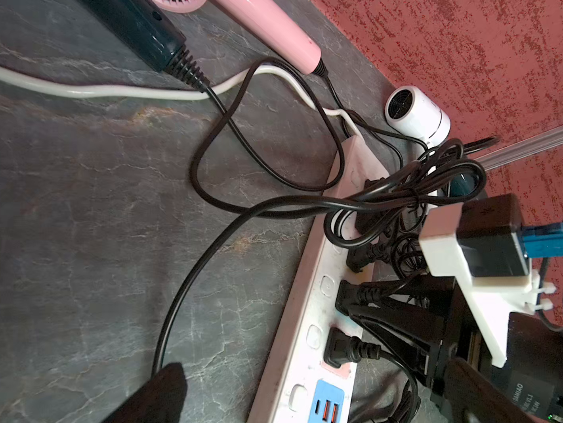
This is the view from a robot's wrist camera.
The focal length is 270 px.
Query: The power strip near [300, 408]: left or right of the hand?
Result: Left, I think.
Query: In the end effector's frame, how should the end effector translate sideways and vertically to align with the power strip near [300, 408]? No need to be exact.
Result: It's 1 centimeter to the left and 11 centimeters down in the gripper's frame.
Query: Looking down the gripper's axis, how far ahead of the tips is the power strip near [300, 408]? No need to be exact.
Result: Roughly 5 centimeters.
